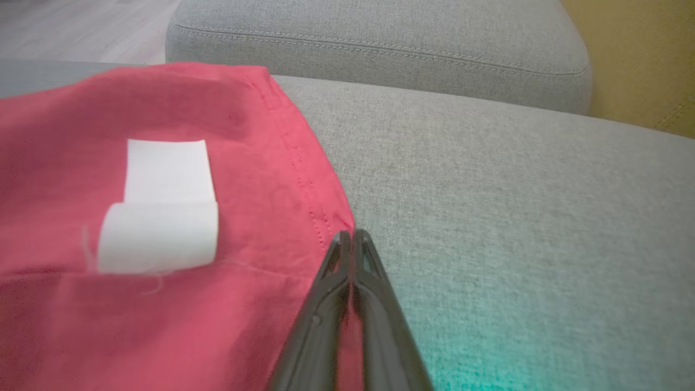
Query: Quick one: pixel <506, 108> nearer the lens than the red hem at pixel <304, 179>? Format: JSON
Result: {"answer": false}
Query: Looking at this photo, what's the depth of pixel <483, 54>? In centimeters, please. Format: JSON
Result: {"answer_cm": 27.4}
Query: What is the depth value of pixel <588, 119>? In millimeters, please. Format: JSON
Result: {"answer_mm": 189}
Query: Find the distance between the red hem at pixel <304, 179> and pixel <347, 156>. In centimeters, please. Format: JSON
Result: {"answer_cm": 2.7}
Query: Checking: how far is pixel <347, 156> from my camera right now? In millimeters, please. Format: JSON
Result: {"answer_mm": 131}
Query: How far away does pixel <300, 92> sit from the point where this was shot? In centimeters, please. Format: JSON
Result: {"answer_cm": 17.0}
